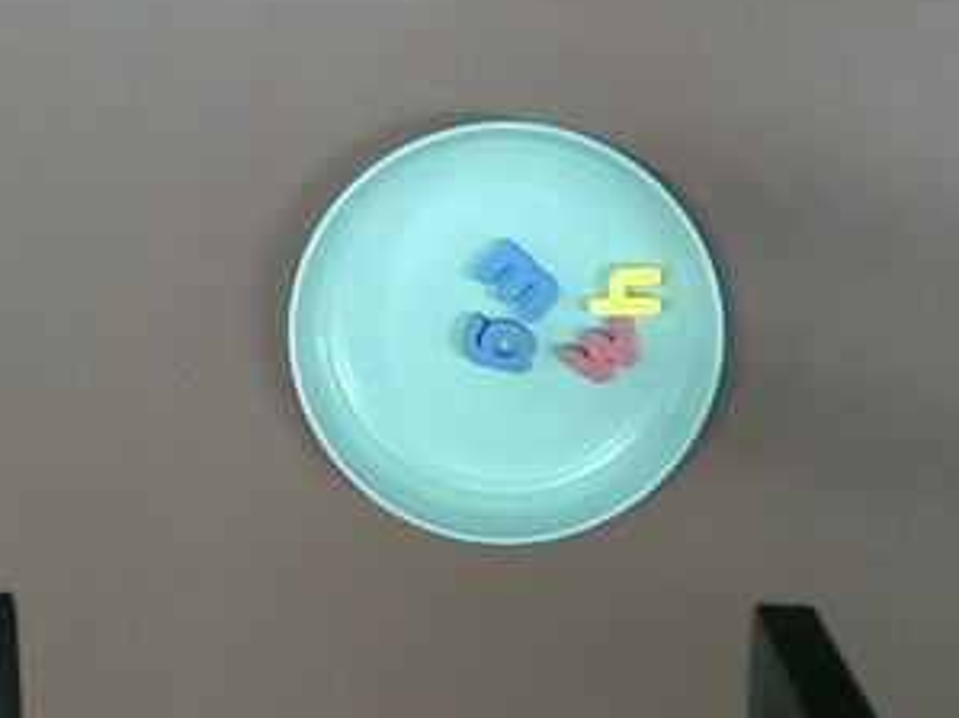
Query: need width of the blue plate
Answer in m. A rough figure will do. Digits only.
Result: 0.20
